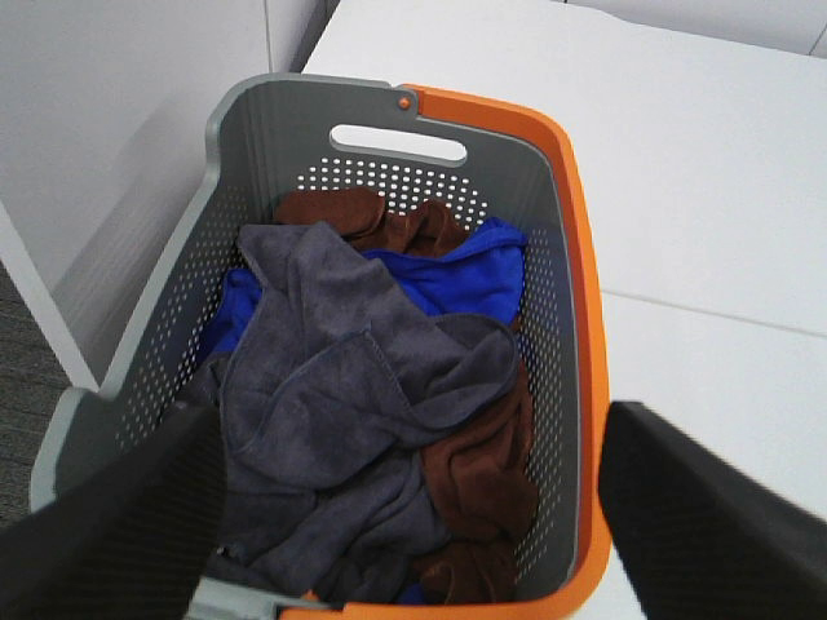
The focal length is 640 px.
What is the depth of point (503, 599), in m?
0.386
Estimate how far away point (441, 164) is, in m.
0.547
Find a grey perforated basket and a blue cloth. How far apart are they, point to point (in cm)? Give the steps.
Grey perforated basket: at (272, 147), depth: about 52.8 cm
Blue cloth: at (478, 278), depth: about 52.6 cm
Difference across the image: about 20.2 cm
Depth difference = 52.8 - 52.6 = 0.2 cm
Total distance = sqrt(difference across the image^2 + depth difference^2) = sqrt(20.2^2 + 0.2^2) = 20.2 cm
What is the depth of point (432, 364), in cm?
47.2
